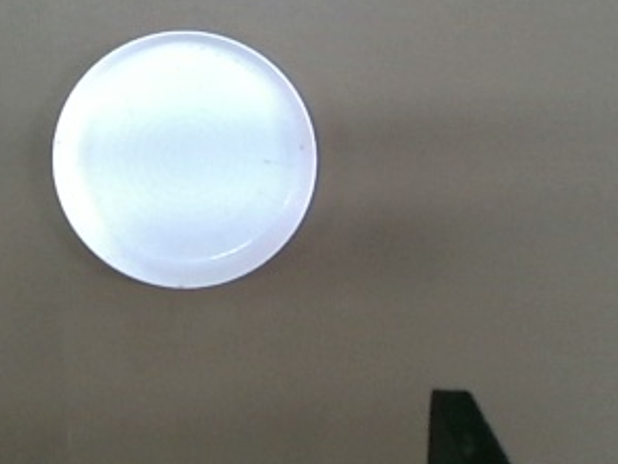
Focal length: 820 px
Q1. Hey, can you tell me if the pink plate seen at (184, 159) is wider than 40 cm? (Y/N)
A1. N.

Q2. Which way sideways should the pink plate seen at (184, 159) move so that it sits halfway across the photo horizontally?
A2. Right.

